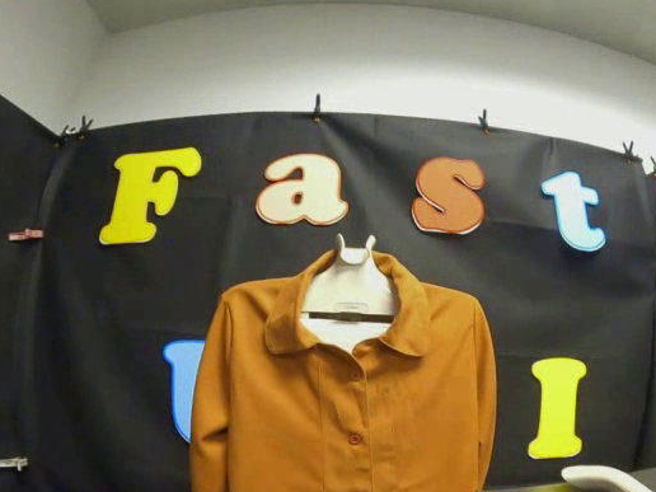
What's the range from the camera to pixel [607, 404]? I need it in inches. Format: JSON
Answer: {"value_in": 35.3}
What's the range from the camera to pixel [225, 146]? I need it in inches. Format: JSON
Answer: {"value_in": 43.8}
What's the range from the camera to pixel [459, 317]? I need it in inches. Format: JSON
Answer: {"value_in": 22.6}
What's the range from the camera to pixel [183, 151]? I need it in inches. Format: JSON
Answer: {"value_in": 43.0}
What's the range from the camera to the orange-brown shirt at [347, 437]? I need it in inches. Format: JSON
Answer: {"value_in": 19.1}
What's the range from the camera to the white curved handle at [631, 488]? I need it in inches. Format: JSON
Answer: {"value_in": 14.8}
